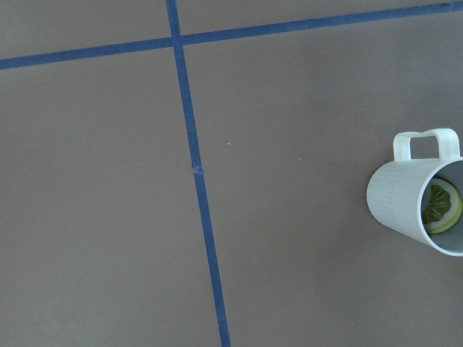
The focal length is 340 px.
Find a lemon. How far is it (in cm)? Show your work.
Location: (441, 213)
Edges: (442, 180), (442, 232)
Size in pixels = 232 − 180 = 52 px
Physical size ≈ 5.2 cm
Distance = focal length × physical size ÷ size in pixels = 340 × 5.2 ÷ 52 = 34.0 cm
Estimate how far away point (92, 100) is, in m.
0.338
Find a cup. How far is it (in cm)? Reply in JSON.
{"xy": [398, 184], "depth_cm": 30.8}
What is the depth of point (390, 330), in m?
0.380
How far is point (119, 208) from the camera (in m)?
0.347
